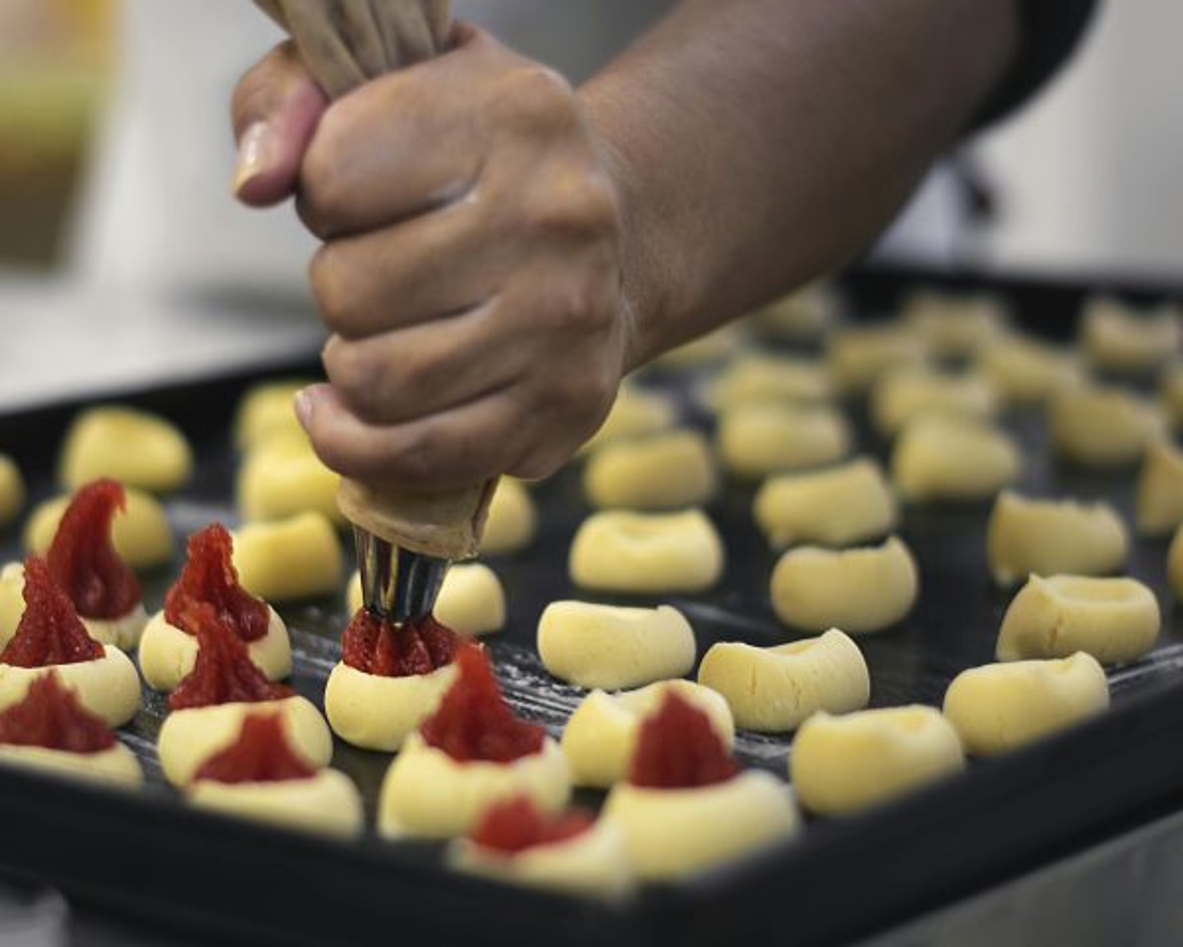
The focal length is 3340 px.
Does the pale yellow dough at pixel (x=464, y=788) lie farther from the camera than the piped jam mound at pixel (x=93, y=555)?

no

Does pixel (x=1059, y=527) lie farther from the camera than the dough ball at pixel (x=787, y=679)?

yes

Does pixel (x=415, y=573) lie farther from the camera than pixel (x=284, y=458)?

no

What's the distance from my viewpoint to the cookie dough piece at pixel (x=872, y=756)? Roughly is fine.

about 67 centimeters

What's the range from the camera to pixel (x=375, y=68)? Roughly is fine.

about 64 centimeters

Kindly provide the distance between the dough ball at pixel (x=787, y=679) and the pale yellow dough at pixel (x=464, y=788). Roughly is fine.

about 11 centimeters

